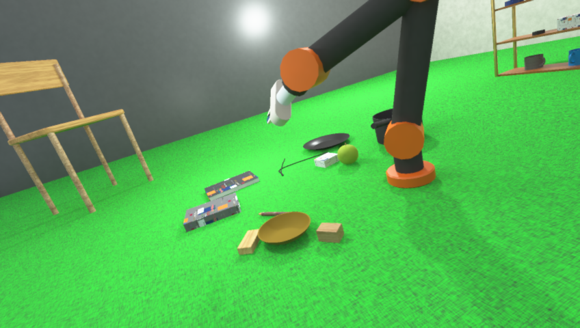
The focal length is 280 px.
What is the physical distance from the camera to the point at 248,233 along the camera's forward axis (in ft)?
2.548

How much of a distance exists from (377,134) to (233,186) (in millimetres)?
660

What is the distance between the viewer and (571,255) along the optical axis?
0.460 metres

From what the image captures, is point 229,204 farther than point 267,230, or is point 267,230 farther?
point 229,204

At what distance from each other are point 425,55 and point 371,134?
2.408 feet

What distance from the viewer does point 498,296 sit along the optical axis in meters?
0.427

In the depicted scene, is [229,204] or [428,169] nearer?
[428,169]

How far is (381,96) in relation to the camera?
2417mm

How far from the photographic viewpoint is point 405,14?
691 mm

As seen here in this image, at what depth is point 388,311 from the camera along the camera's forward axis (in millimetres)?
455

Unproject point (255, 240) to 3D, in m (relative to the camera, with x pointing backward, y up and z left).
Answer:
(-0.741, -0.199, 0.090)

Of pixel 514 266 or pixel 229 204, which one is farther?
pixel 229 204

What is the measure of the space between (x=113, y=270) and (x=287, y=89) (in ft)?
2.374

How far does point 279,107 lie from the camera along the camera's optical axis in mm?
853

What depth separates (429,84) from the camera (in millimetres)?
2355

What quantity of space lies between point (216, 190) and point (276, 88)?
54.5 cm

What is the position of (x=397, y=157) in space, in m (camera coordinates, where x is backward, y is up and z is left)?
(-0.798, 0.018, -0.302)
